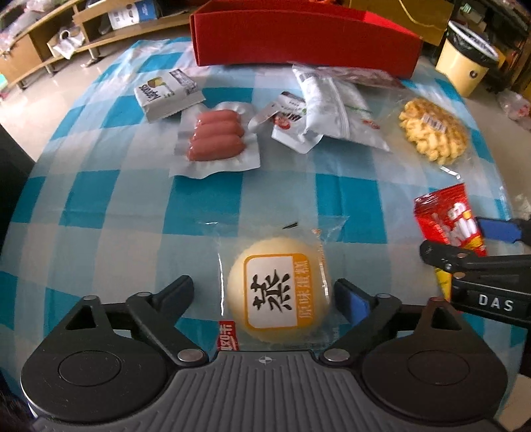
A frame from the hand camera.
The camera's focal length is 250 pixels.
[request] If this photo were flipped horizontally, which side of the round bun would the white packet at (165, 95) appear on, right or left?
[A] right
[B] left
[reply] A
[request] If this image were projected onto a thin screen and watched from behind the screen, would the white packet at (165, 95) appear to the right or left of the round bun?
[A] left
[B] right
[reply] B
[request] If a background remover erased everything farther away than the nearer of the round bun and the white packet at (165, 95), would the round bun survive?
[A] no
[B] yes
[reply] B
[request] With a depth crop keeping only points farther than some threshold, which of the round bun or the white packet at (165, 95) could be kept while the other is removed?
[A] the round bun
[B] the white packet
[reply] B
